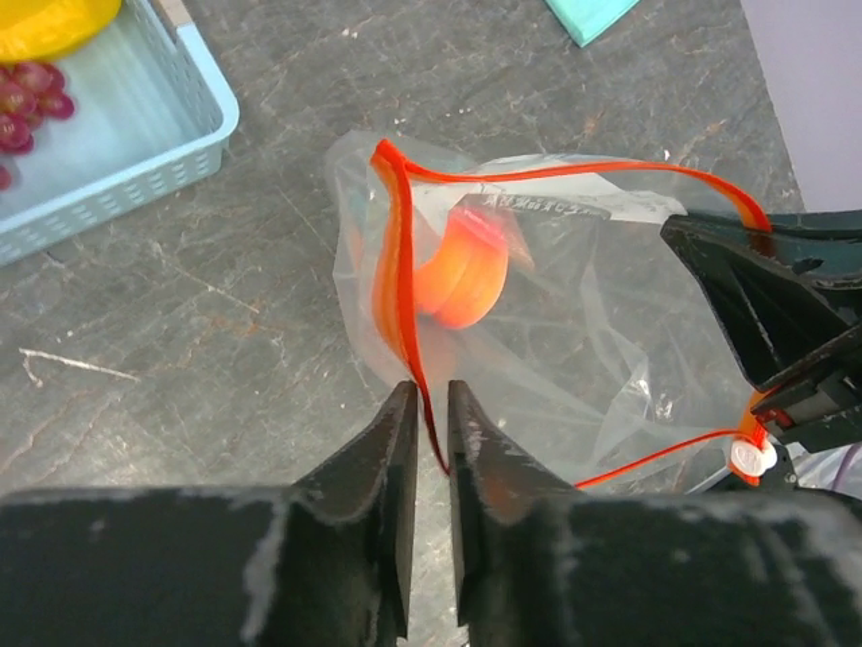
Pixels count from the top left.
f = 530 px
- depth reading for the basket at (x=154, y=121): 0.355 metres.
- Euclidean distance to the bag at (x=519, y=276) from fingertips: 0.320 metres.
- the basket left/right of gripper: Left.
